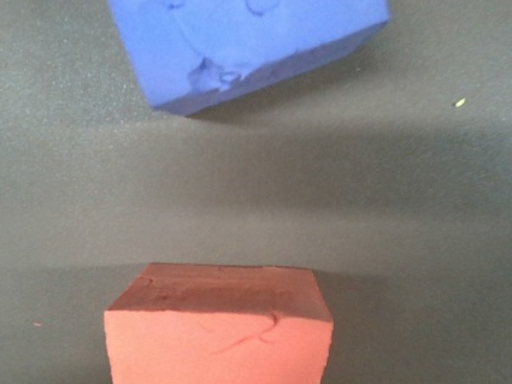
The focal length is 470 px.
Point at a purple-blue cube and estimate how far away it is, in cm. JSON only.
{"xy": [218, 24], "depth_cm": 10.7}
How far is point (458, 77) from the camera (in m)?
0.165
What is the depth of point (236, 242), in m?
0.179
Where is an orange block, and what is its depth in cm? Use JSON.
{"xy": [218, 349], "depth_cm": 13.0}
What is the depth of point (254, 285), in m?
0.159
